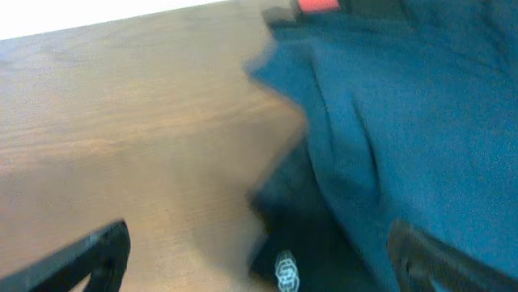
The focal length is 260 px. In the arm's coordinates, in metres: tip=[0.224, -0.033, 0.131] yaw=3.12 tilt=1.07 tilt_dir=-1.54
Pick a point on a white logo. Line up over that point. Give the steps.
White logo: pixel (285, 272)
Spot straight below the gripper: below the picture
Gap right in the picture ≈ 0.010 m
Gap up in the picture ≈ 0.016 m
Picture right, in the arm's axes = (cos(yaw), sin(yaw)) = (cos(3.12), sin(3.12)) = (-1.000, 0.022)
Picture up, in the arm's axes = (-sin(yaw), cos(yaw)) = (-0.022, -1.000)
Move = gap right × picture right + gap up × picture up = 0.010 × (-1.000, 0.022) + 0.016 × (-0.022, -1.000) = (-0.010, -0.016) m
Target = tip + move = (0.224, -0.033) + (-0.010, -0.016) = (0.214, -0.049) m
Length of the move = √((-0.010)² + (-0.016)²) = 0.019 m
Lined up before moving (within 0.02 m)? 0.019 < 0.02, so yes
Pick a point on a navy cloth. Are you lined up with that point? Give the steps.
Navy cloth: pixel (405, 139)
Spot straight below the gripper: below the picture
Gap right in the picture ≈ 0.129 m
Gap up in the picture ≈ 0.125 m
Picture right, in the arm's axes = (cos(yaw), sin(yaw)) = (cos(3.12), sin(3.12)) = (-1.000, 0.022)
Picture up, in the arm's axes = (-sin(yaw), cos(yaw)) = (-0.022, -1.000)
Move = gap right × picture right + gap up × picture up = 0.129 × (-1.000, 0.022) + 0.125 × (-0.022, -1.000) = (-0.132, -0.122) m
Target = tip + move = (0.224, -0.033) + (-0.132, -0.122) = (0.092, -0.155) m
Length of the move = √((-0.132)² + (-0.122)²) = 0.180 m
Lined up (within 0.02 m)? 0.180 ≥ 0.02, so no
